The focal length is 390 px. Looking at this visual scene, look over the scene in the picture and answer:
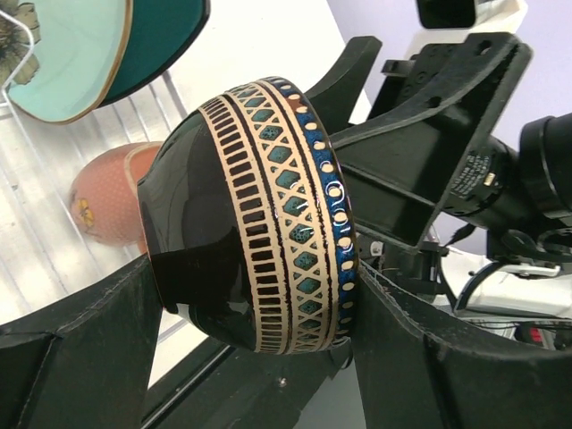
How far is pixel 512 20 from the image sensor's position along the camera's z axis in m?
0.20

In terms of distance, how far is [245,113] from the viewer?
123 millimetres

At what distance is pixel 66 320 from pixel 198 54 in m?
0.45

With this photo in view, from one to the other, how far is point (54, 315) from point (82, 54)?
9.47 inches

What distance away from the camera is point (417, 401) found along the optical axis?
7.6cm

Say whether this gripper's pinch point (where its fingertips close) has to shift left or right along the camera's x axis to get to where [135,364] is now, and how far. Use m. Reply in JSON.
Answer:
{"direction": "left", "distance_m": 0.032}

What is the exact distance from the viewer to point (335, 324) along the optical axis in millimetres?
122

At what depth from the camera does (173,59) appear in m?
0.28

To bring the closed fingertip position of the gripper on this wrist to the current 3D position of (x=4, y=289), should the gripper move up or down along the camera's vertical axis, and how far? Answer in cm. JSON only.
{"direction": "down", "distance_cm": 4.2}

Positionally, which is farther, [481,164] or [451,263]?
[451,263]

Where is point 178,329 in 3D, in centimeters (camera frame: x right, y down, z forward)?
(-11.4, 12.1, 40.1)

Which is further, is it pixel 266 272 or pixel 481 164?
pixel 481 164

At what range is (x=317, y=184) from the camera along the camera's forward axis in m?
0.11

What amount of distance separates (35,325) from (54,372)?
0.040 ft

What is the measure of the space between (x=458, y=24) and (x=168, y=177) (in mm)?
183

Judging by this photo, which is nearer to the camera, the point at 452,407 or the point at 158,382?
the point at 452,407

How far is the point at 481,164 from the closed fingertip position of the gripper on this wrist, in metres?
0.14

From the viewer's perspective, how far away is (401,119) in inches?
6.38

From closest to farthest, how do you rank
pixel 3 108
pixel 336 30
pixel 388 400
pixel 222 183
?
pixel 388 400 < pixel 222 183 < pixel 3 108 < pixel 336 30

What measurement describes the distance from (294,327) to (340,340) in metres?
0.02

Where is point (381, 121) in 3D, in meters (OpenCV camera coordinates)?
(0.040, -0.039, 0.164)

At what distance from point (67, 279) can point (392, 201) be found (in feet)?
0.97

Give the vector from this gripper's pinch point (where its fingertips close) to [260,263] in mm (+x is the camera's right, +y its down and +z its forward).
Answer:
(4, -5, -37)

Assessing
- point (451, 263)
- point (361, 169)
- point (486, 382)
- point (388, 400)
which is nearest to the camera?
point (486, 382)

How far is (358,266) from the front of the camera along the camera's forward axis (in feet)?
0.39

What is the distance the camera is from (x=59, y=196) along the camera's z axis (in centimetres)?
34.0

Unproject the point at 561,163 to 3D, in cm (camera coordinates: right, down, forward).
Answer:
(14.7, -2.7, 21.1)
